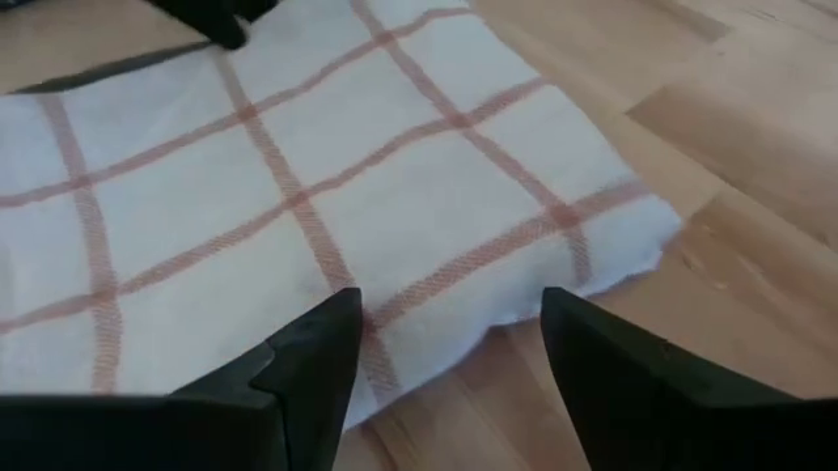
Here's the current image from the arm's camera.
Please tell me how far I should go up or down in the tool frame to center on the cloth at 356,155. Up by 2.9 cm.
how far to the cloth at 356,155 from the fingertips Approximately 7.7 cm.
